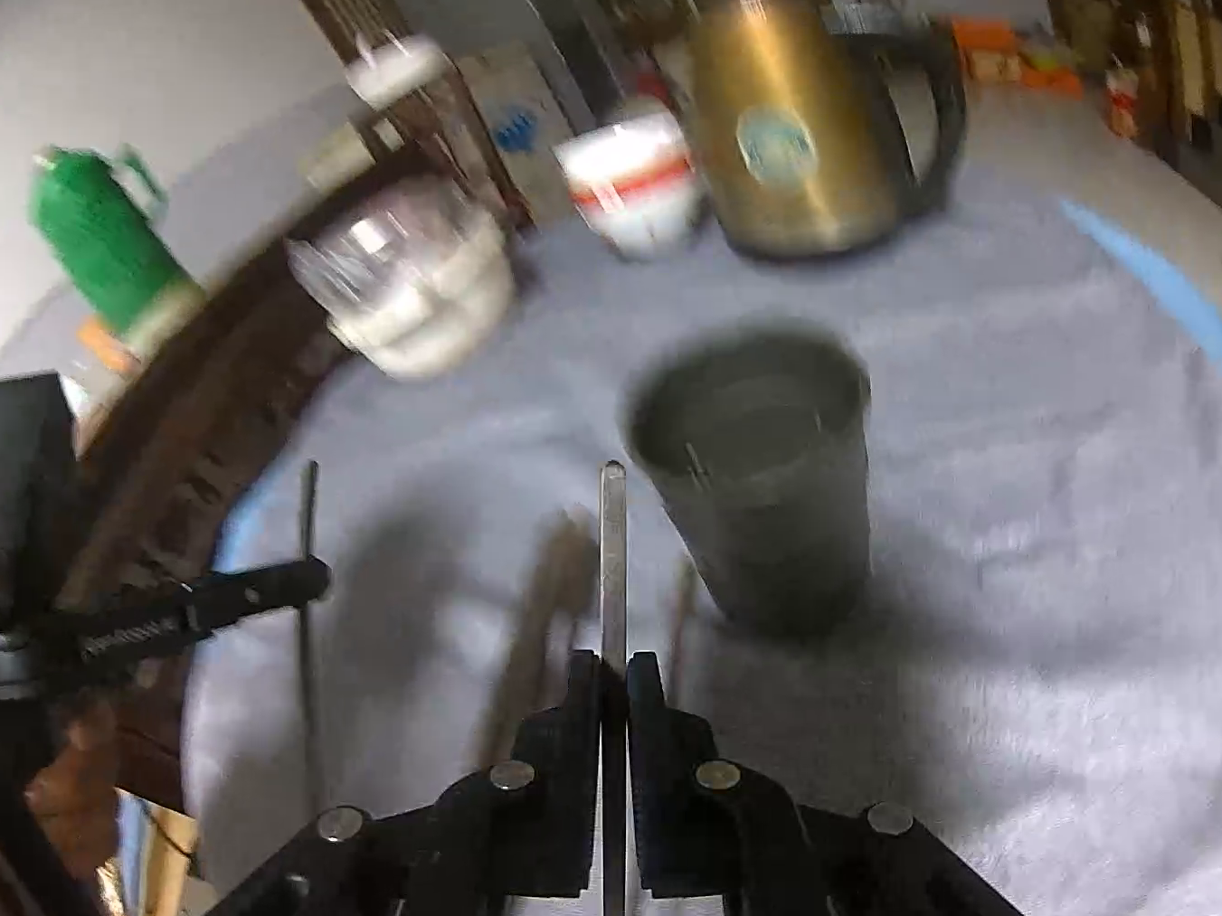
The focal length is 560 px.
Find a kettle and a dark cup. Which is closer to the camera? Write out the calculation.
Kettle: at (797, 127), depth ≈ 27.6 cm
Dark cup: at (765, 498), depth ≈ 14.7 cm
Comparison: 14.7 < 27.6
Closer: dark cup
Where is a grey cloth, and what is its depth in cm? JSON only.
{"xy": [1050, 607], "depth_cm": 16.7}
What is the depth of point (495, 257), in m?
0.451
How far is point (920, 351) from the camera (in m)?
0.270
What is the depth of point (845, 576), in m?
0.192
